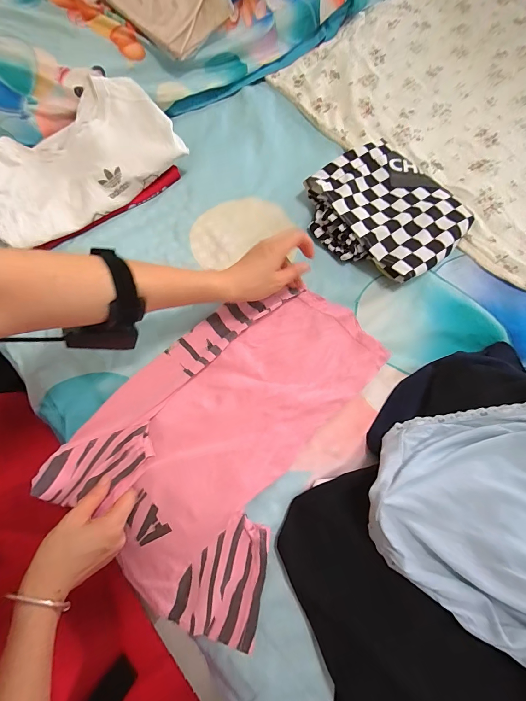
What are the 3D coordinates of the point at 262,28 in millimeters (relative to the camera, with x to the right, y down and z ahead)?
(-1, -615, 620)

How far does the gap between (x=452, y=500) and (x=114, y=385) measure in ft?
1.30

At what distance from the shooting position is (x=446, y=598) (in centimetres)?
29.1

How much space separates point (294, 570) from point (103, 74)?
2.507 ft

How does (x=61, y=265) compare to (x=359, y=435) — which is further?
(x=359, y=435)

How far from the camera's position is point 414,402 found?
0.40 m

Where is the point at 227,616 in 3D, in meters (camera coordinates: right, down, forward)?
(-0.036, 0.271, 0.330)

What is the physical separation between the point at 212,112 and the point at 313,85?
0.695ft

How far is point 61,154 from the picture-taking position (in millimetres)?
497

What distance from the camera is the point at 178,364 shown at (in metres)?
0.40

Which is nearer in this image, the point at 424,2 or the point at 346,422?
the point at 346,422

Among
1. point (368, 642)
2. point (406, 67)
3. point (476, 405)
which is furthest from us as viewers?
point (406, 67)

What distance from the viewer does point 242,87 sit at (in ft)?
2.09

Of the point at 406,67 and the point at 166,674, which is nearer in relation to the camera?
the point at 166,674

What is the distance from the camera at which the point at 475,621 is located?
11.11 inches

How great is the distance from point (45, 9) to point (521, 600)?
0.97 metres

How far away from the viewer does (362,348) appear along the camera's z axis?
1.403ft

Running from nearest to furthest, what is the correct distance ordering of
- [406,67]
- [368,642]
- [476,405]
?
[368,642], [476,405], [406,67]

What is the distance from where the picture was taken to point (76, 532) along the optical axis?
32.3 cm

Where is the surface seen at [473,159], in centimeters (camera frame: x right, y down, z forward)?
(37.1, -33.7, 57.2)

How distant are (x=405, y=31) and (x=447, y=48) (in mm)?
108

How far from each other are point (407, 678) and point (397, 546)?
122mm

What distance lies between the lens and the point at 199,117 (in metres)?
0.60
